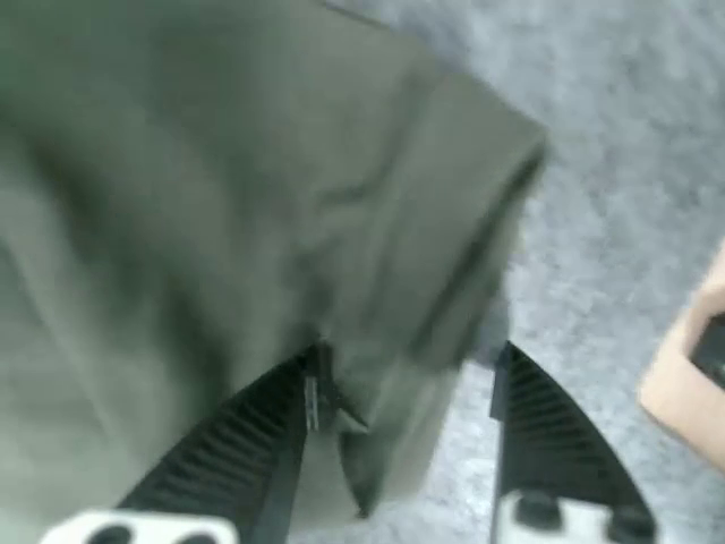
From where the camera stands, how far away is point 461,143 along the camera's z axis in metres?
0.10

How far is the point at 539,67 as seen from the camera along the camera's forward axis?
0.10m

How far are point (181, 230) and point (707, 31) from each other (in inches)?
4.11

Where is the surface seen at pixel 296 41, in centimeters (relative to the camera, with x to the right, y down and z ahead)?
(-1.1, -3.9, 8.6)

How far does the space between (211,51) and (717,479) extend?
0.17 meters

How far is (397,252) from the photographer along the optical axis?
104mm

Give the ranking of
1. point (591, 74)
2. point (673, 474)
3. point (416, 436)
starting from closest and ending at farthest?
point (591, 74) < point (416, 436) < point (673, 474)

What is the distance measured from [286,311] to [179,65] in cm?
5.1

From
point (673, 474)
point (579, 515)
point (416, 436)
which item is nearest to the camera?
point (579, 515)

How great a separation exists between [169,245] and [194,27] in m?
0.04

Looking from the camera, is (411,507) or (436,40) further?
(411,507)

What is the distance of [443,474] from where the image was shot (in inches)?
5.61

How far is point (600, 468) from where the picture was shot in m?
0.09

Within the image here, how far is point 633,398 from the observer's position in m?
0.13

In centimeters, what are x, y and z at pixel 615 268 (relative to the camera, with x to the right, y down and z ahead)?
(5.6, -0.1, 11.3)

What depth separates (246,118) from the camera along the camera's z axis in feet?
0.30

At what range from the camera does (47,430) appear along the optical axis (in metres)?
0.12

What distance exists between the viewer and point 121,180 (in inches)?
3.72

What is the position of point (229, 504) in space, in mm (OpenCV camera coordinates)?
(-21, 37, 82)

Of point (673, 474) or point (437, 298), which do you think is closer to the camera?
point (437, 298)

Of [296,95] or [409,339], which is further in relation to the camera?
[409,339]

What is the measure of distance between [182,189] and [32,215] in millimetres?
27

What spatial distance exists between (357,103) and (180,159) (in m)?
0.03
